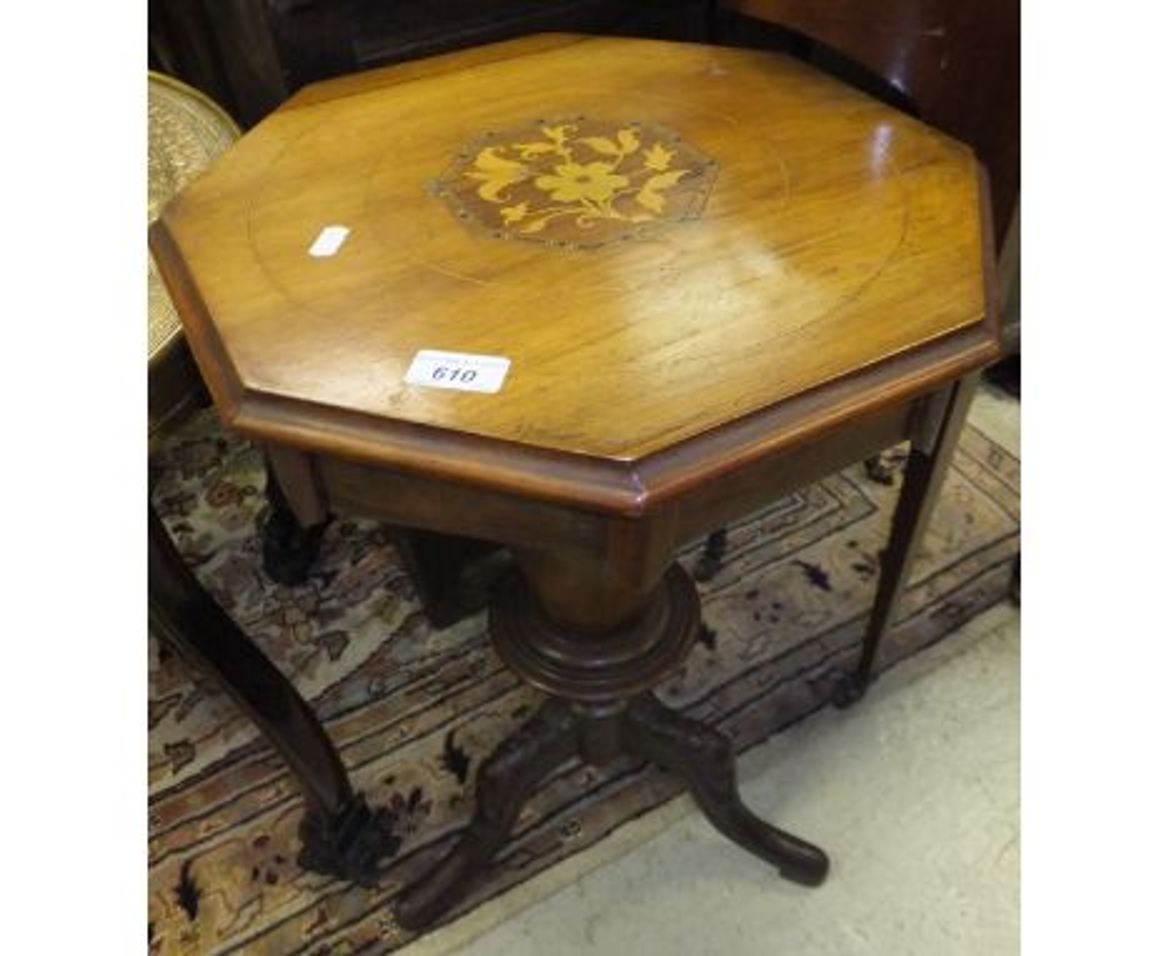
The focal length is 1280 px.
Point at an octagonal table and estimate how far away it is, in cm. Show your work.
Pixel: (586, 351)
Edges: (158, 261), (962, 411)
Span in pixels = √((962 - 158)² + (411 - 261)²) = 818 px
Actual span ≈ 40.0 cm
Distance from the camera = focal length × actual span / span in pixels = 1280 × 40.0 / 818 = 62.6 cm
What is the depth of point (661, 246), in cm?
63.7
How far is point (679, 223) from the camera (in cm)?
65.2
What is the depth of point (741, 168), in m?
0.693
